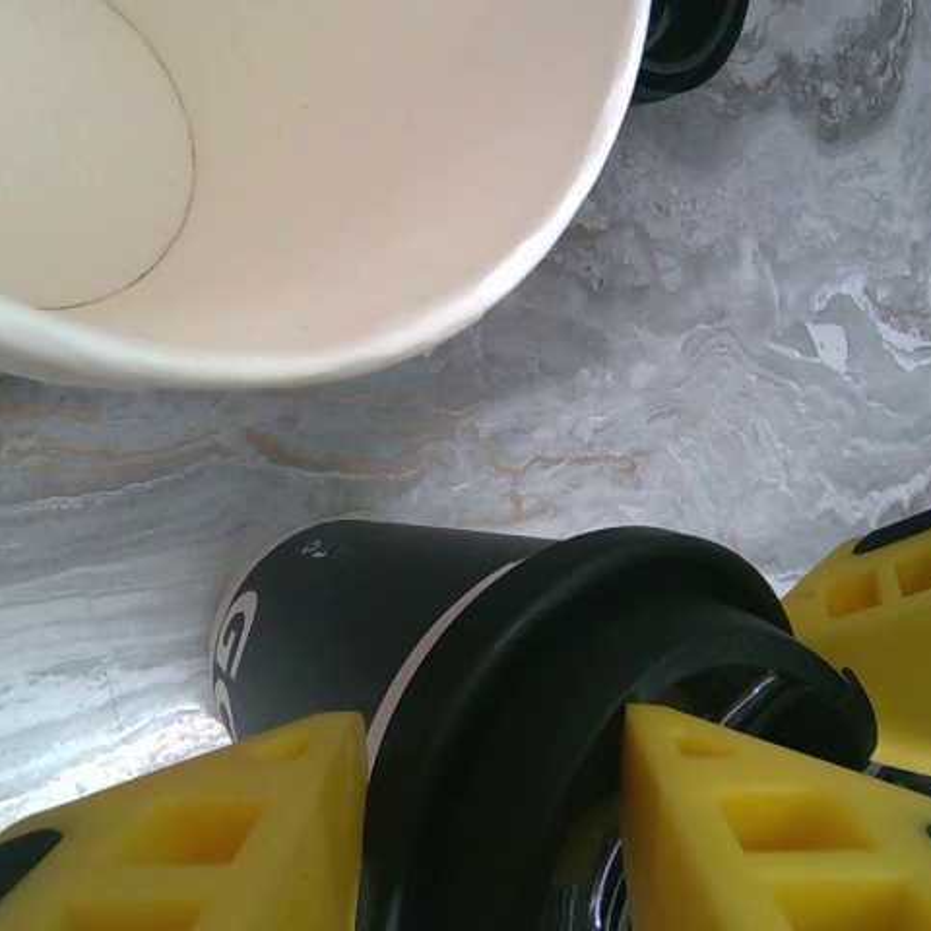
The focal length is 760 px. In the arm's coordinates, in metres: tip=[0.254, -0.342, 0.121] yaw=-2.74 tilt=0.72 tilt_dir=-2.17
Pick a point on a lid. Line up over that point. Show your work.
Lid: pixel (542, 679)
Spot straight below the gripper: (483, 752)
Gap right in the picture ≈ 0.008 m
Gap up in the picture ≈ 0.009 m
Picture right, in the arm's axes = (cos(yaw), sin(yaw)) = (cos(-2.74), sin(-2.74)) = (-0.920, -0.391)
Picture up, in the arm's axes = (-sin(yaw), cos(yaw)) = (0.391, -0.920)
Move = gap right * picture right + gap up * picture up = 0.008 * (-0.920, -0.391) + 0.009 * (0.391, -0.920) = (-0.004, -0.011) m
Target = tip + move = (0.254, -0.342) + (-0.004, -0.011) = (0.250, -0.353) m
Length of the move = sqrt((-0.004)^2 + (-0.011)^2) = 0.012 m
Lined up before moving (within 0.02 m)? 0.012 < 0.02, so yes
